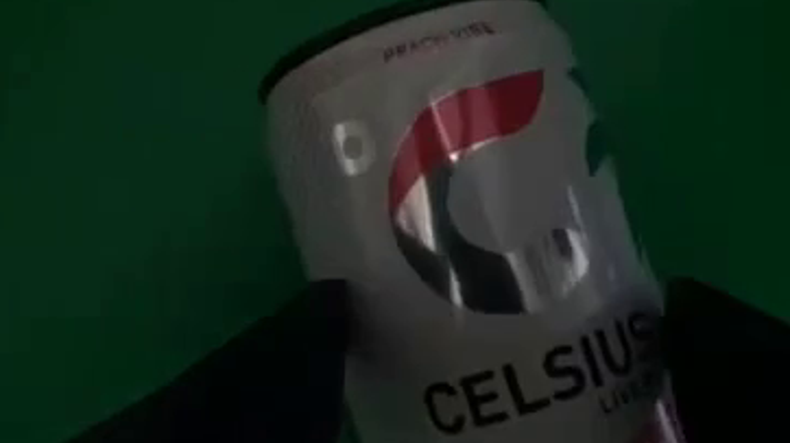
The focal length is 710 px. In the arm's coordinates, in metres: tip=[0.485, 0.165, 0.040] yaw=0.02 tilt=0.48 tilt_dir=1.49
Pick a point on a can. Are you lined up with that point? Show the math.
Can: pixel (483, 273)
Where the gripper would land: (488, 309)
Error right in the picture ≈ -0.003 m
Error up in the picture ≈ 0.005 m
Picture right, in the arm's axes = (cos(yaw), sin(yaw)) = (cos(0.02), sin(0.02)) = (1.000, 0.020)
Picture up, in the arm's axes = (-sin(yaw), cos(yaw)) = (-0.020, 1.000)
Move = error right * picture right + error up * picture up = -0.003 * (1.000, 0.020) + 0.005 * (-0.020, 1.000) = (-0.003, 0.005) m
New position = tip + move = (0.485, 0.165) + (-0.003, 0.005) = (0.482, 0.170) m
Length of the move = sqrt((-0.003)^2 + 0.005^2) = 0.006 m
Lined up (within 0.02 m)? 0.006 < 0.02, so yes
